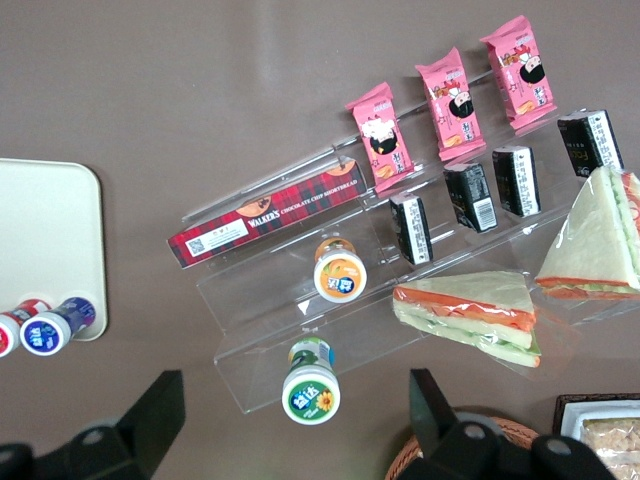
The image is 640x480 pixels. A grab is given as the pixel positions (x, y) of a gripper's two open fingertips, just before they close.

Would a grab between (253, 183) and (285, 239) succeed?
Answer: Yes

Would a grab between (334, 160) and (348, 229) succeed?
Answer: No

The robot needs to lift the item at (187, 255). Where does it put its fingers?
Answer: [[258, 187], [280, 235]]

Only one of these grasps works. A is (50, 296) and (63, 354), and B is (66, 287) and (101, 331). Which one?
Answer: A

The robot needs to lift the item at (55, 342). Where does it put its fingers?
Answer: [[39, 304], [75, 348]]

